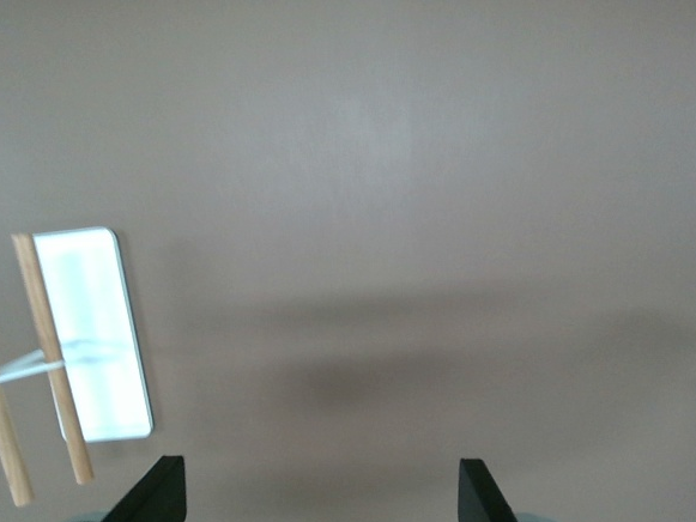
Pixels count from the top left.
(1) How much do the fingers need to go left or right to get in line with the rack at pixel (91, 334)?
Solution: Left: 11.1 in
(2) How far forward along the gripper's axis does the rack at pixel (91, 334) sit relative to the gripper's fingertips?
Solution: 13.7 in
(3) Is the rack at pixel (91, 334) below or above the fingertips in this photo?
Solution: Above
